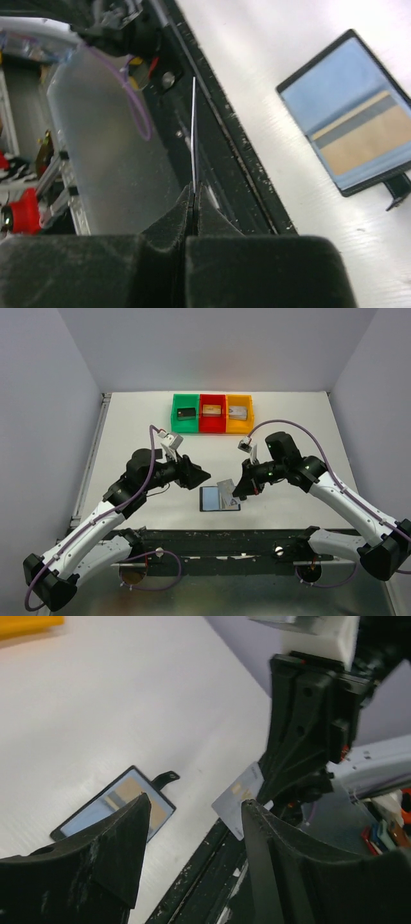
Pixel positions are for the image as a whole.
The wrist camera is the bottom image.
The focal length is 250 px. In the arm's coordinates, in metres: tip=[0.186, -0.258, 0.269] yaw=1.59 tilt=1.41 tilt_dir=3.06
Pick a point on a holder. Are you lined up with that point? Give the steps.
Holder: at (122, 795)
Going straight down, the gripper lands at: (101, 863)
Gap right in the image ≈ 0.009 m
Gap up in the image ≈ 0.096 m
Image right, in the arm's axes = (cos(yaw), sin(yaw)) = (cos(1.59), sin(1.59)) = (-0.019, 1.000)
Image up, in the arm's axes = (-sin(yaw), cos(yaw)) = (-1.000, -0.019)
Move = gap right × image right + gap up × image up = 0.009 × (-0.019, 1.000) + 0.096 × (-1.000, -0.019) = (-0.096, 0.007) m
New position = tip + move = (0.186, -0.258) + (-0.096, 0.007) = (0.090, -0.251) m
Distance to move = √((-0.096)² + 0.007²) = 0.096 m
Lined up (within 0.02 m)? 0.096 ≥ 0.02, so no
